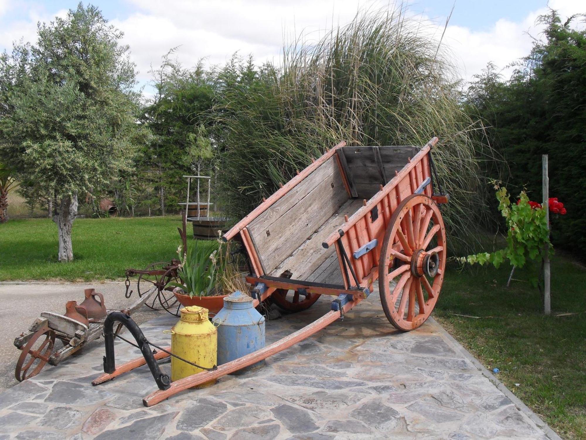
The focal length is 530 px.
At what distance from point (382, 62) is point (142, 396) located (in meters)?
4.62

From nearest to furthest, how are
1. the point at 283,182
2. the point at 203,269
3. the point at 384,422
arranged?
the point at 384,422
the point at 203,269
the point at 283,182

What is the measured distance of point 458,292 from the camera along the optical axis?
6.19 m

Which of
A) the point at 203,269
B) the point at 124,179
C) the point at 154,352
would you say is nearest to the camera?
the point at 154,352

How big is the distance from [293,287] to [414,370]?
1096 millimetres

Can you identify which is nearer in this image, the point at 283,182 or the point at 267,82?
the point at 283,182

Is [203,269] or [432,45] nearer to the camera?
[203,269]

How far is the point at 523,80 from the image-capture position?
337 inches

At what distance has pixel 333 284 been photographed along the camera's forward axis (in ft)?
14.9

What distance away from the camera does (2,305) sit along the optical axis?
18.9 ft

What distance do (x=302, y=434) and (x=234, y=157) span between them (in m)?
3.90

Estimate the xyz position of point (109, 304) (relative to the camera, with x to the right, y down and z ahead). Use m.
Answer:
(-2.05, 0.94, 5.91)

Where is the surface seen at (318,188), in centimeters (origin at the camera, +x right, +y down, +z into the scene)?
(25, -30, 505)

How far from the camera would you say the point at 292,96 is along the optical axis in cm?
620

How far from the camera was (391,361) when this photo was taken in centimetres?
391

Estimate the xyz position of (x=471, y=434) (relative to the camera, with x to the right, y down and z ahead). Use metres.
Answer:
(0.95, 1.13, 2.80)

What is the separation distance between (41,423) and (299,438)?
1.43 metres

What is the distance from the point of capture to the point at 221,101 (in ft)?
22.6

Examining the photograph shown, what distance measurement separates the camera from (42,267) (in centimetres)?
788

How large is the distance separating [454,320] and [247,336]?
7.90 feet

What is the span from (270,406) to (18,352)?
2367 mm

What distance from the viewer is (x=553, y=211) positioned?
209 inches

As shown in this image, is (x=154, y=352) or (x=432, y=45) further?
(x=432, y=45)
